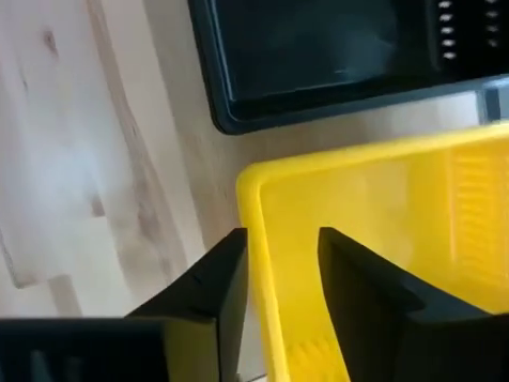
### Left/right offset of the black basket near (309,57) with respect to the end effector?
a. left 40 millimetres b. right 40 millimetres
b.

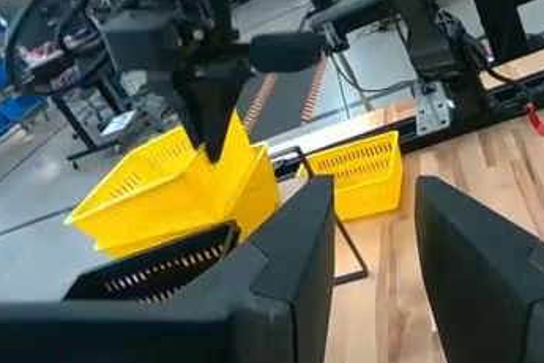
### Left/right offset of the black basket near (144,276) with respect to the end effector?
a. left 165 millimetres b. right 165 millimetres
a.

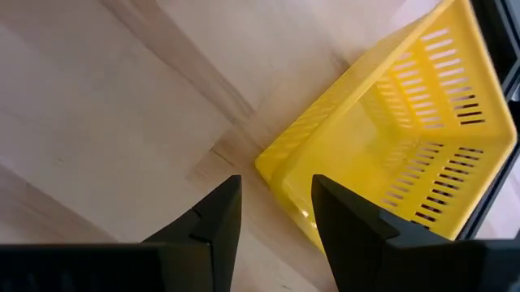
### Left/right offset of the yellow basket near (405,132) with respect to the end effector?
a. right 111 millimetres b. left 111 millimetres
a.

